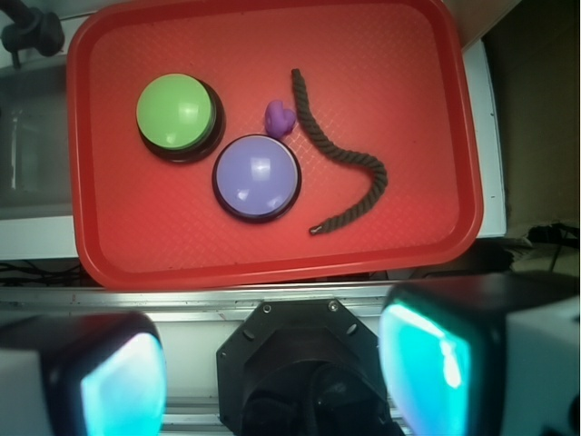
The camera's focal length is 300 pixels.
How far does the camera sit from the purple knob @ (279, 118)?
a) 15.9 centimetres
b) 27.3 centimetres
b) 27.3 centimetres
Need depth of pixel (400, 263) from the camera.
a) 94.5 centimetres
b) 28.8 centimetres
c) 52.2 centimetres
b) 28.8 centimetres
How far is the red tray @ (182, 254) to the purple knob @ (279, 118)?
a) 16.2 centimetres
b) 34.5 centimetres
a) 16.2 centimetres
What is the depth value of the pale green dome button @ (175, 111)?
a) 58.2 centimetres
b) 126.3 centimetres
c) 26.9 centimetres
c) 26.9 centimetres
What's the camera depth reading for pixel (191, 270)?
a) 3.6 centimetres
b) 7.3 centimetres
c) 29.7 centimetres
d) 14.7 centimetres
c) 29.7 centimetres
Which is farther out, pixel (300, 335) or the red tray @ (182, 254)?
a) pixel (300, 335)
b) the red tray @ (182, 254)
b) the red tray @ (182, 254)
How far does the purple-blue dome button @ (256, 173) lie from the point of view of this shot?
a) 26.8 centimetres
b) 14.2 centimetres
a) 26.8 centimetres
Give me the depth of the metal rail @ (272, 294).
a) 18.4 centimetres
b) 28.2 centimetres
b) 28.2 centimetres
